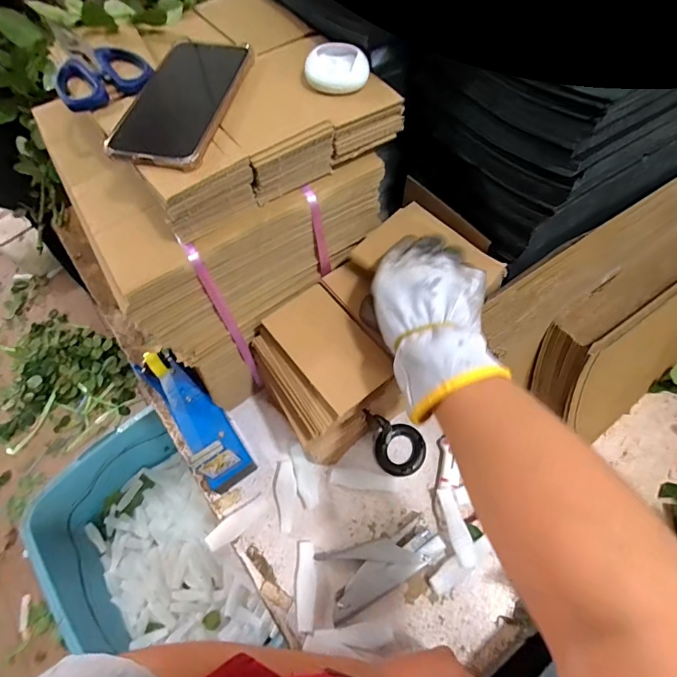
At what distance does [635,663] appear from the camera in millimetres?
161

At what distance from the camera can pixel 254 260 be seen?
0.404m

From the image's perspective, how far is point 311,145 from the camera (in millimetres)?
351

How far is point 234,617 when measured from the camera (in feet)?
3.082

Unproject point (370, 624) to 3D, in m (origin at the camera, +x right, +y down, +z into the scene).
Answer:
(0.037, 0.326, 0.463)

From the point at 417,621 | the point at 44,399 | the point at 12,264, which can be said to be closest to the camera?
the point at 417,621

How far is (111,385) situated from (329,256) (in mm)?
1387

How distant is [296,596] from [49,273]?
204.6 cm

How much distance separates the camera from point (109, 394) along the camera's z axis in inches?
60.07

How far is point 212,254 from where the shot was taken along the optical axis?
364 millimetres

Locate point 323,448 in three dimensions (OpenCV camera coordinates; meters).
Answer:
(-0.018, 0.130, 0.481)

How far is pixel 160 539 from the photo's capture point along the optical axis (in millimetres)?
1076

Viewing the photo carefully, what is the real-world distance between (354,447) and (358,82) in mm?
428

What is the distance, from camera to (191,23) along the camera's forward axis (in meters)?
0.455

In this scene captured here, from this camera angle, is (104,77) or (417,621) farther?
(417,621)

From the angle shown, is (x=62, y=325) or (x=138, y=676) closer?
(x=138, y=676)

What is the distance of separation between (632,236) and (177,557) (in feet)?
3.735

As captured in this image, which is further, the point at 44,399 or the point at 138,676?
the point at 44,399

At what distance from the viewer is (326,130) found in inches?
13.81

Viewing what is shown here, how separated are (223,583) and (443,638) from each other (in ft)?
2.306

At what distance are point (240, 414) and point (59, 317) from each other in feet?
5.381

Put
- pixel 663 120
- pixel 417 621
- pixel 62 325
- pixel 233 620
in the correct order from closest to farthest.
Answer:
pixel 663 120 → pixel 417 621 → pixel 233 620 → pixel 62 325

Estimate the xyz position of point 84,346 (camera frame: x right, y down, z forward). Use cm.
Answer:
(-102.5, 3.1, 163.9)
